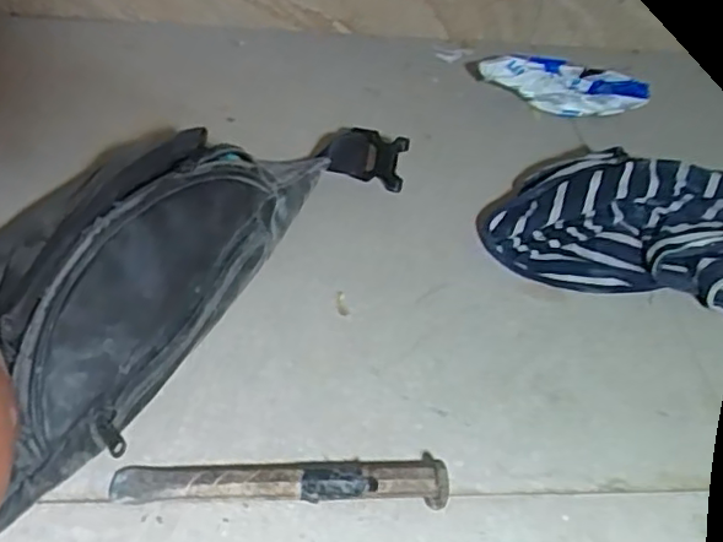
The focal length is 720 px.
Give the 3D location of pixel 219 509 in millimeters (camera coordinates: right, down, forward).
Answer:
(-79, 133, 400)

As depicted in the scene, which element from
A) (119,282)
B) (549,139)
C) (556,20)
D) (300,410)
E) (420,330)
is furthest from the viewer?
(556,20)

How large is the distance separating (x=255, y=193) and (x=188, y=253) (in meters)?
0.076

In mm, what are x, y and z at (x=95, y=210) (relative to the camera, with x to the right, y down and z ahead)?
(-160, -37, 432)

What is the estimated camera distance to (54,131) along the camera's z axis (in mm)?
702

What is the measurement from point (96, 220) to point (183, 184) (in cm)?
5.7

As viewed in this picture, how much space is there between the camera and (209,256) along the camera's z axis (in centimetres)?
45.9

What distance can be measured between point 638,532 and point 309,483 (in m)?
0.192

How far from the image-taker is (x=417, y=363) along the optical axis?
498 mm

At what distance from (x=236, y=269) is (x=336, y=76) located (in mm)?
384

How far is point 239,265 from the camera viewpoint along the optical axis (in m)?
0.491

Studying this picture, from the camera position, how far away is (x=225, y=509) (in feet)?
1.314

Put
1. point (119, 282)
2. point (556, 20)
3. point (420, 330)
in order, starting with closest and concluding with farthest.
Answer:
point (119, 282) < point (420, 330) < point (556, 20)

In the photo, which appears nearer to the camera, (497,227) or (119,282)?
(119,282)

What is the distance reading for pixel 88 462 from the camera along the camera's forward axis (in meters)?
0.409

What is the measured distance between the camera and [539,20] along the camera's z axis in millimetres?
866

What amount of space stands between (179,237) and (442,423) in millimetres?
202

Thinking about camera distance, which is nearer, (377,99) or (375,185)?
(375,185)

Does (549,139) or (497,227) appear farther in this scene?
(549,139)

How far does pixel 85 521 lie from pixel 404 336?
9.31 inches

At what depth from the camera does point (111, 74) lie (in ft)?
2.576

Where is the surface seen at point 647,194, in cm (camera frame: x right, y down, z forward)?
(23.4, -6.3, 58.7)

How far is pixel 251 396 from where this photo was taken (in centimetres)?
46.0
